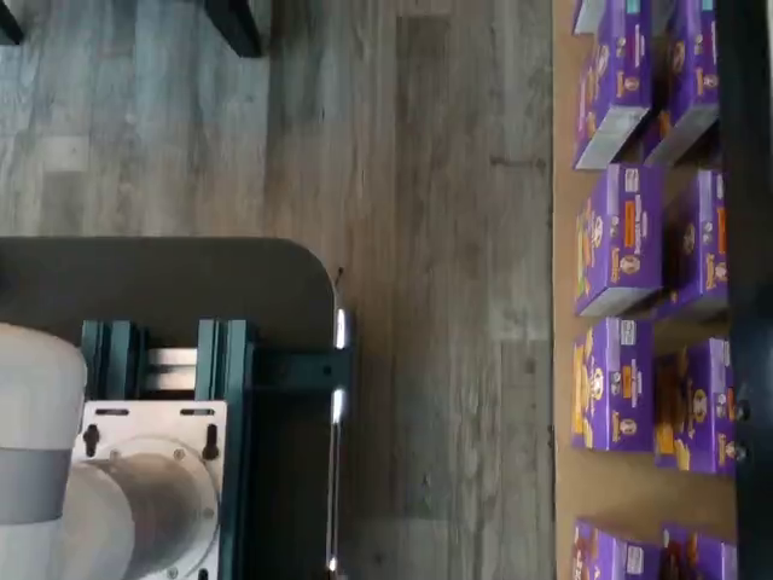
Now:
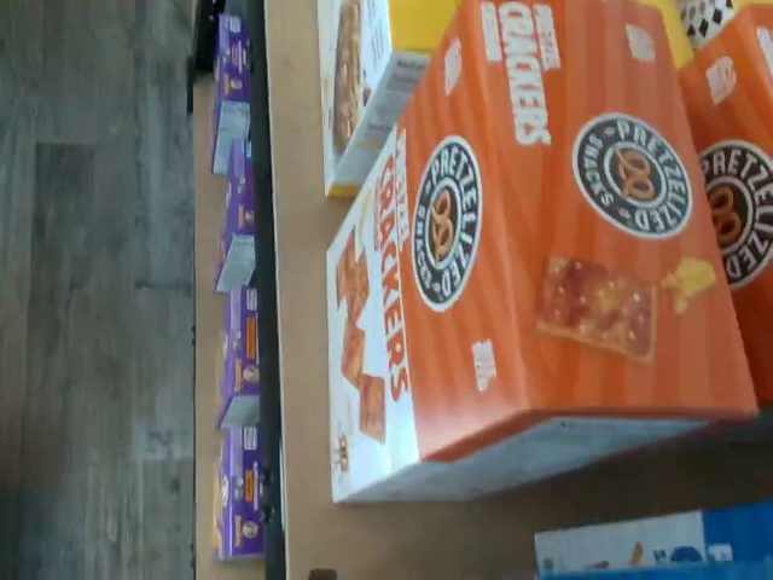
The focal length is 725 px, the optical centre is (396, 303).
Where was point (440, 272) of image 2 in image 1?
out of view
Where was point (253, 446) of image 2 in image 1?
[630, 341]
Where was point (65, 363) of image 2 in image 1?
[428, 241]
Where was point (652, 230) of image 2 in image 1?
out of view
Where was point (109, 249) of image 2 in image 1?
[465, 126]
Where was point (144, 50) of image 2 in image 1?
out of view
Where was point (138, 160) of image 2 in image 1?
[492, 27]
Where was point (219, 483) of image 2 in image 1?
[587, 374]
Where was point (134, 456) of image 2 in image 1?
[492, 334]
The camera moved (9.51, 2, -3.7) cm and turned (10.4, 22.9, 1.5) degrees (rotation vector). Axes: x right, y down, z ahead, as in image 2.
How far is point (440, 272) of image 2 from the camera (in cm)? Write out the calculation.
In image 1: out of view, so can't triangulate
Depth ~ 23.6 cm
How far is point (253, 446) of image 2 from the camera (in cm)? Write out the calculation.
In image 1: (630, 341)
Lens distortion: small
With the camera's turn undone = (630, 341) rotated by (-10.4, -22.9, -1.5) degrees = (336, 470)
Shift in x = 336 - 253 = 83 px
Pixels from centre = 336 - 396 = -60 px
Depth = (focal length * move right - pixels from centre * move ahead) / shift = (725 * 9.51 - (-60) * (-3.7)) / 83 = (6894.75 - 222) / 83 = 6672.75 / 83 = 80.4 cm
